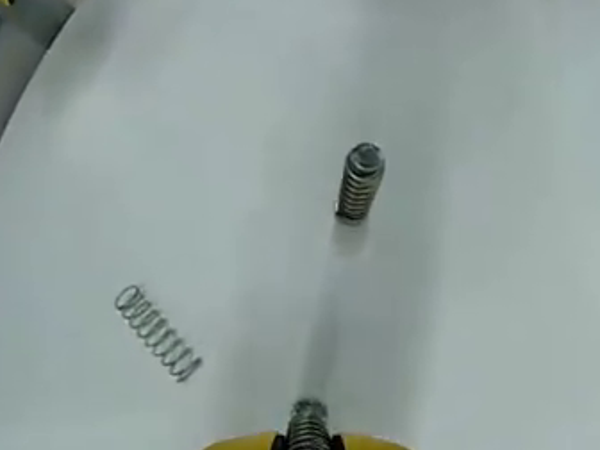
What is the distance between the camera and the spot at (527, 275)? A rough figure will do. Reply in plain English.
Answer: From the viewpoint of this photo, the spot at (527, 275) is 18 centimetres away.
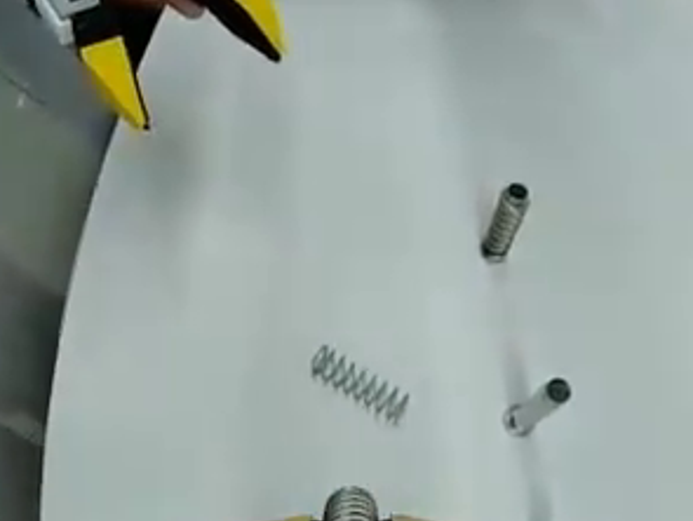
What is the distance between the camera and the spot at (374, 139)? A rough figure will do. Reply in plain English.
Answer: From the viewpoint of this photo, the spot at (374, 139) is 34 centimetres away.
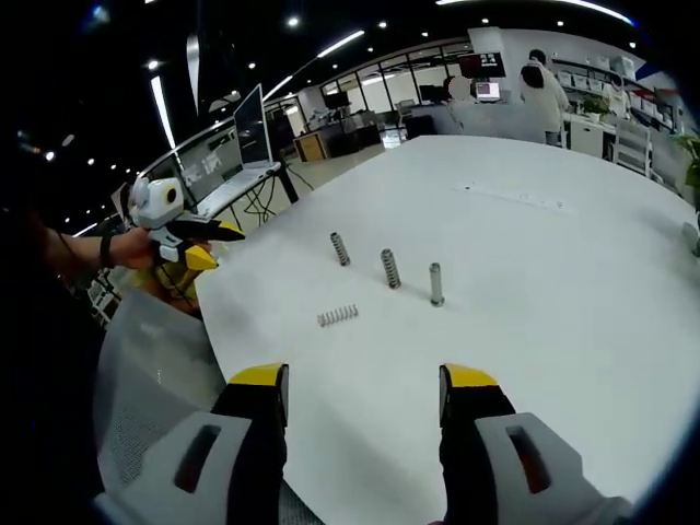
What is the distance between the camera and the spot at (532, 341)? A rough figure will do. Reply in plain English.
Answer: From the viewpoint of this photo, the spot at (532, 341) is 19 centimetres away.
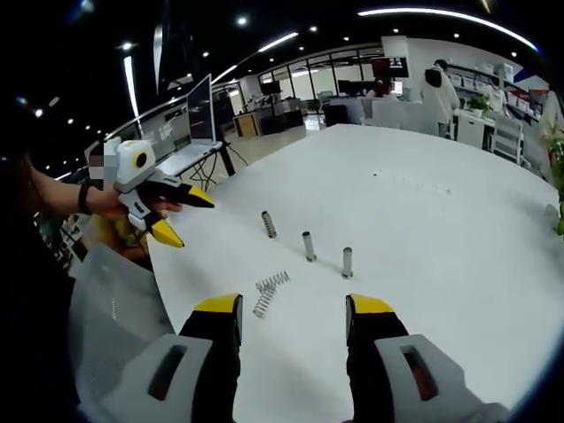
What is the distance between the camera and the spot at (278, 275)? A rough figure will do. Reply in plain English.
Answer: From the viewpoint of this photo, the spot at (278, 275) is 29 centimetres away.
